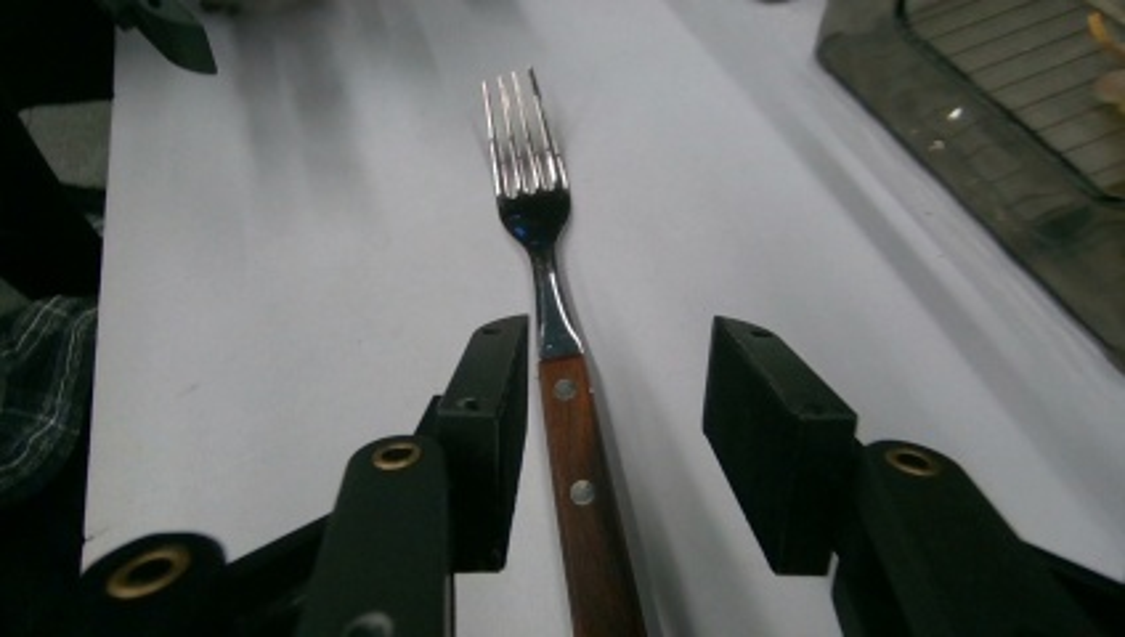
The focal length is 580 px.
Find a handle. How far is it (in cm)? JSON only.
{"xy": [614, 595], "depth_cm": 12.2}
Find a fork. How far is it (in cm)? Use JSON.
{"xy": [529, 168], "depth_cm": 19.8}
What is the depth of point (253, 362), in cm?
17.6
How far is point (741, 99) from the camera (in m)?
0.203
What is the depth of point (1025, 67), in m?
0.193
